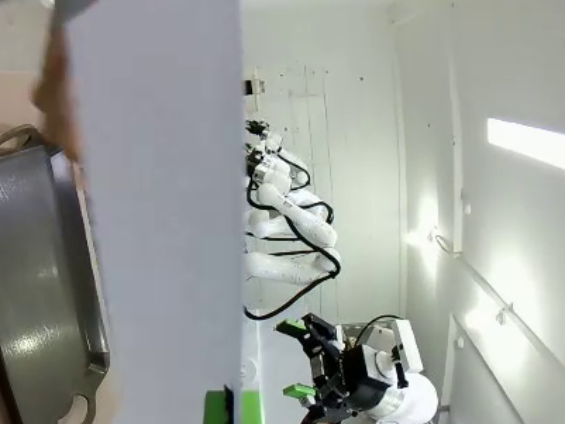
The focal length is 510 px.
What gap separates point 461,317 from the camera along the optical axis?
4.030 metres

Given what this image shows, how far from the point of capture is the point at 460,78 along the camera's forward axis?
370.5 centimetres

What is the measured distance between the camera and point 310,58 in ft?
17.283

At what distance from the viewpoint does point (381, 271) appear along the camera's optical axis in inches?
232.80

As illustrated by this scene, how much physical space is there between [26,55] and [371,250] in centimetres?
440.8

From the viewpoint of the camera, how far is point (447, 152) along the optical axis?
4206mm

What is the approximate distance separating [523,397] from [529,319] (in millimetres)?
510

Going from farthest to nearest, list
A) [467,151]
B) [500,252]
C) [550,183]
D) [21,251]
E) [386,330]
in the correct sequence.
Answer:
[467,151] > [500,252] > [550,183] > [386,330] > [21,251]

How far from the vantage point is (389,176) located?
5663 millimetres

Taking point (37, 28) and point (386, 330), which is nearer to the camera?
point (386, 330)

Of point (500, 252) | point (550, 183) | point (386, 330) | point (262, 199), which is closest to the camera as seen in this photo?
point (386, 330)

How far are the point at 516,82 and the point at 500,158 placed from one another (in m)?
0.570

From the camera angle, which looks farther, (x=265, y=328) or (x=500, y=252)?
(x=500, y=252)

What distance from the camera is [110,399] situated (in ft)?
2.670

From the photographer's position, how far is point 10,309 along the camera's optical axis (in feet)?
1.706

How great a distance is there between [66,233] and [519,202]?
2.896 metres

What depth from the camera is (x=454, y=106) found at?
151.97 inches

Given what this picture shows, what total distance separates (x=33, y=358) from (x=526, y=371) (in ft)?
9.999

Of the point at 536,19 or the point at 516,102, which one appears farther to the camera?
the point at 516,102

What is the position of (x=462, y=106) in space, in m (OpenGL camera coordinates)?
(1.405, 0.827, -3.733)

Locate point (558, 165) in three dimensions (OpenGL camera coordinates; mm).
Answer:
(1471, 269, -2426)

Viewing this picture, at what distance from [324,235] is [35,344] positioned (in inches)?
69.98

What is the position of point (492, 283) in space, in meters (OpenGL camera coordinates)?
(1.524, -0.486, -3.435)
